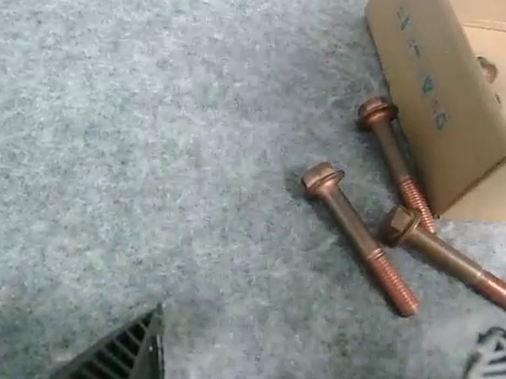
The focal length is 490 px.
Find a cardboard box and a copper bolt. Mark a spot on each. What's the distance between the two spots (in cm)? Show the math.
Cardboard box: at (476, 145), depth: about 20.2 cm
Copper bolt: at (321, 180), depth: about 20.9 cm
Gap in the image plane: about 6.3 cm
Depth gap = 20.9 - 20.2 = 0.7 cm
Distance = sqrt(gap in the image plane^2 + depth gap^2) = sqrt(6.3^2 + 0.7^2) = 6.3 cm
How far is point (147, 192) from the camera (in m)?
0.20
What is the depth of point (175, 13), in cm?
26.4
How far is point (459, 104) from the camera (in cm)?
21.2
